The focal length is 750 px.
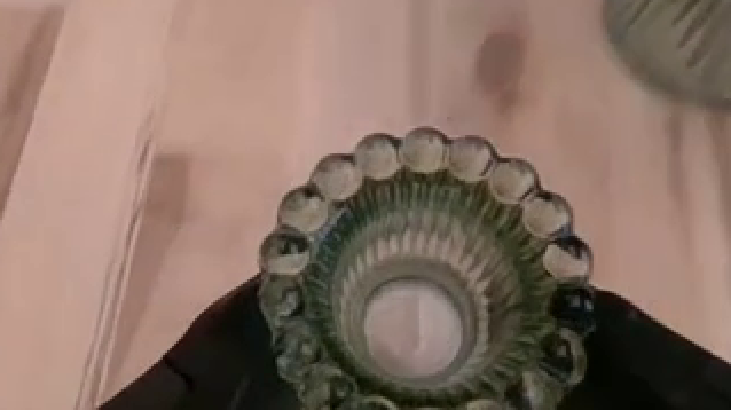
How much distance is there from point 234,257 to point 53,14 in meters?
0.120

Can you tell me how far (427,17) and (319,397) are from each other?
200 mm

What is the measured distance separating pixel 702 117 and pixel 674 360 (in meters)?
0.189

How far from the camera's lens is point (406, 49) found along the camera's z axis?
255mm

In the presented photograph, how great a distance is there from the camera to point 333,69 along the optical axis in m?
0.252

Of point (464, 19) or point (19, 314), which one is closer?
point (19, 314)

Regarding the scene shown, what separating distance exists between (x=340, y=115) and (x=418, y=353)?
16.5cm

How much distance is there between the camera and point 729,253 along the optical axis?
0.222 metres

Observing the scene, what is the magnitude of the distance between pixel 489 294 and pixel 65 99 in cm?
20.3

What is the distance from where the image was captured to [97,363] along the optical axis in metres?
0.212

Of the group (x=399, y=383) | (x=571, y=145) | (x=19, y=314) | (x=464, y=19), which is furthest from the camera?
(x=464, y=19)

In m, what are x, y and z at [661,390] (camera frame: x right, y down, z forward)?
(0.027, 0.017, 0.068)

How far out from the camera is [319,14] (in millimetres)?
262

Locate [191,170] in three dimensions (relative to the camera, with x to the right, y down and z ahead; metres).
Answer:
(-0.056, -0.011, 0.237)

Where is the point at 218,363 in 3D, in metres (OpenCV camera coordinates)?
(-0.015, 0.016, 0.074)

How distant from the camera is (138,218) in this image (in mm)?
230

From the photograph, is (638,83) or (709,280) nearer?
(709,280)

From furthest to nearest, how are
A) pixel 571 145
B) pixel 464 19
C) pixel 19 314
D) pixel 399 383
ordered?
pixel 464 19 → pixel 571 145 → pixel 19 314 → pixel 399 383

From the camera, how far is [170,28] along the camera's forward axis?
26.1 centimetres

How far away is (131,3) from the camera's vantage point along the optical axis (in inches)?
10.47

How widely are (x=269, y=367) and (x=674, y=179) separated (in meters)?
0.189

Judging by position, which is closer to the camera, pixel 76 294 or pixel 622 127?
pixel 76 294

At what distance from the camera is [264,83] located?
0.250 metres
